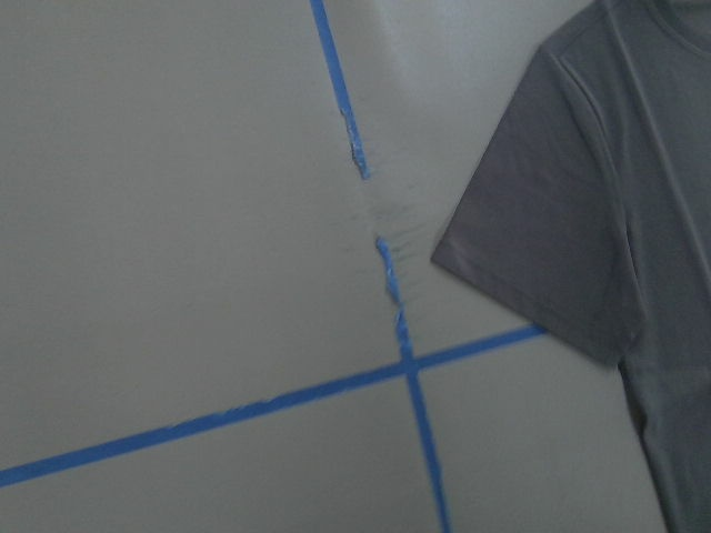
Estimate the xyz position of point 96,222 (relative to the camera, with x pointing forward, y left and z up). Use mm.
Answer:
(358, 180, 33)

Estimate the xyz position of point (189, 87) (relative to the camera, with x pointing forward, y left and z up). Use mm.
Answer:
(385, 124, 136)

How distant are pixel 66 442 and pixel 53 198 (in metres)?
0.164

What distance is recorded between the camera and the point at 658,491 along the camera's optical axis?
0.404 metres

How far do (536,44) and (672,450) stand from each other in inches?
13.98

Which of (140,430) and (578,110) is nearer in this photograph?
(140,430)

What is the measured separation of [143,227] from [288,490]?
8.21 inches

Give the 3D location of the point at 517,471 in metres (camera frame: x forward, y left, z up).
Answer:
(0.385, -0.120, -0.151)

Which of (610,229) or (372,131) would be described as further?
(610,229)

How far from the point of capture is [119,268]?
0.356 meters

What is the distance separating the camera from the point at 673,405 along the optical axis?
416 millimetres

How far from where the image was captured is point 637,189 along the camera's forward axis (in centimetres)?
44.3

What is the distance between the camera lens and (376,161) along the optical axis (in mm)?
403

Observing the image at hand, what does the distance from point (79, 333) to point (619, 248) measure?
1.371ft

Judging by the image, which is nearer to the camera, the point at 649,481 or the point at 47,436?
the point at 47,436

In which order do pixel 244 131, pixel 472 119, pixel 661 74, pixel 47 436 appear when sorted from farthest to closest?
pixel 661 74
pixel 472 119
pixel 244 131
pixel 47 436

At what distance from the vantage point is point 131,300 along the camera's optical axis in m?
0.354

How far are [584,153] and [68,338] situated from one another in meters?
0.423

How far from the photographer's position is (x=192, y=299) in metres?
0.362

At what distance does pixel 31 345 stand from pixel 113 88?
0.621ft

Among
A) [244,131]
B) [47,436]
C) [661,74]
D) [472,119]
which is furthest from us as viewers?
[661,74]

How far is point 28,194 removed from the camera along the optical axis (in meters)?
0.352

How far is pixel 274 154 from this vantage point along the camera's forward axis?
389 millimetres
